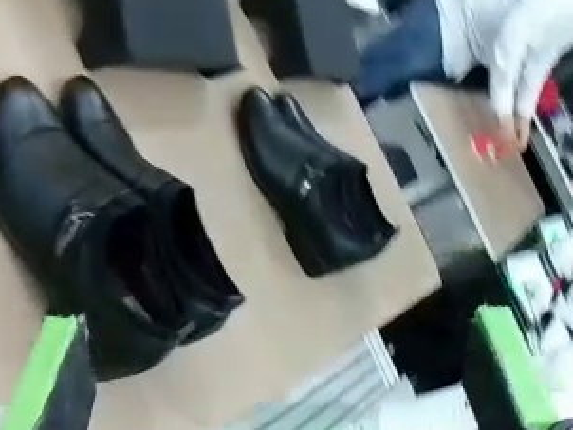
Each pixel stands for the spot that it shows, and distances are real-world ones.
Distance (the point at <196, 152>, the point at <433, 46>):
177.8 cm
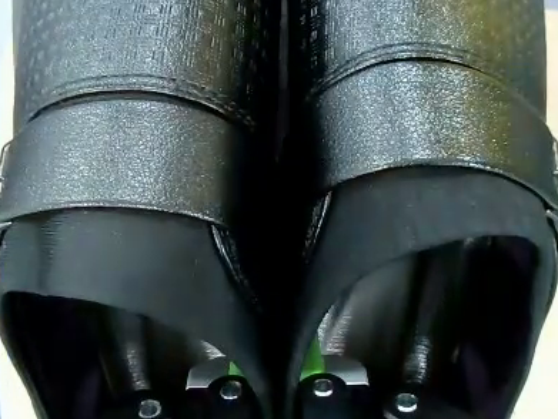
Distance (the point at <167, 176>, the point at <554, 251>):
8.1 cm
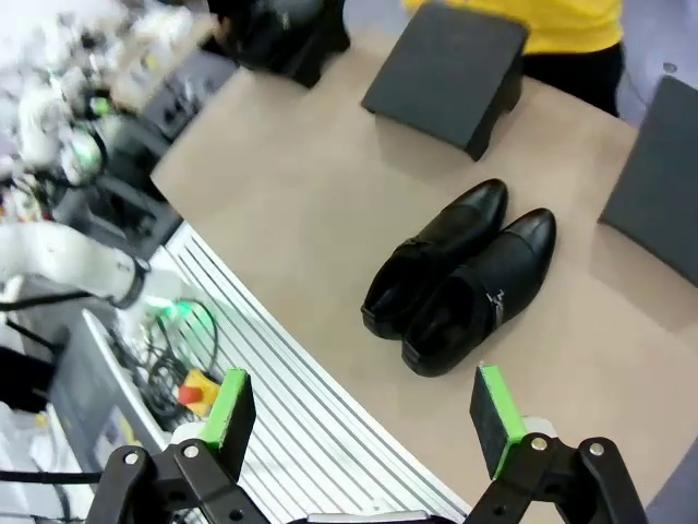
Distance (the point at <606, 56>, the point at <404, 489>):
88.4 cm
